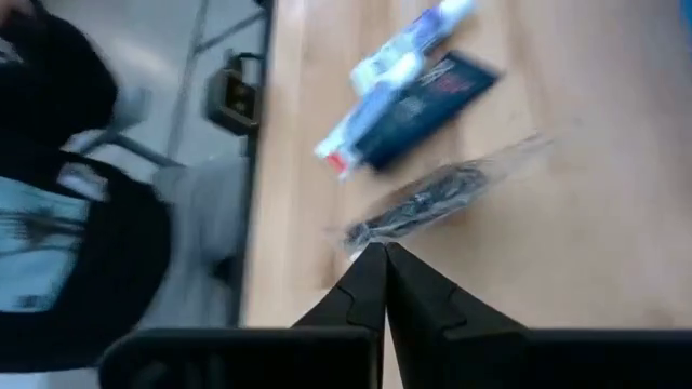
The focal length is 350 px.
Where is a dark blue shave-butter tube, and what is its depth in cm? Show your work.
Pixel: (457, 79)
Opposite edges: (362, 157), (476, 64)
Apparent size = sqrt((476 - 362)^2 + (157 - 64)^2) = 147 px
Real size: about 9.8 cm
Distance = focal length * real size / apparent size = 350 * 9.8 / 147 = 23.3 cm
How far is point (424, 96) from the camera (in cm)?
23.3
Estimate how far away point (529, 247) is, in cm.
18.7
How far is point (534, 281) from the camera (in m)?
0.18
